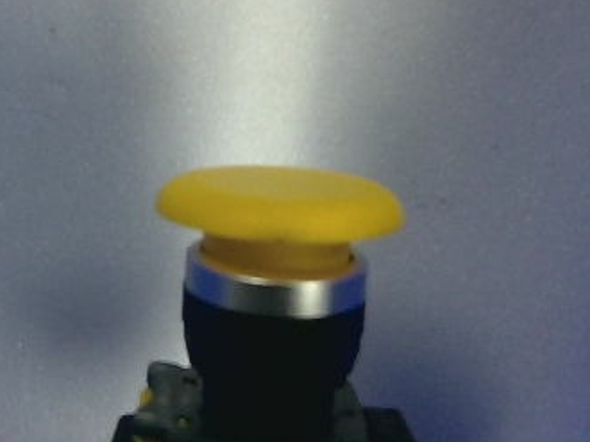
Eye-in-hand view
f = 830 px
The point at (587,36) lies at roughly 188 mm from the camera.
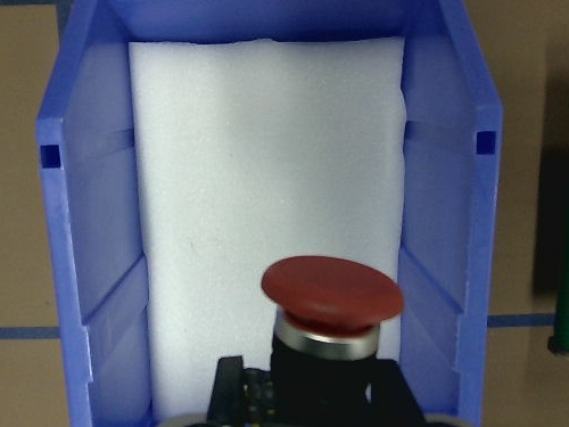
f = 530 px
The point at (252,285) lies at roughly 354 mm from the camera.
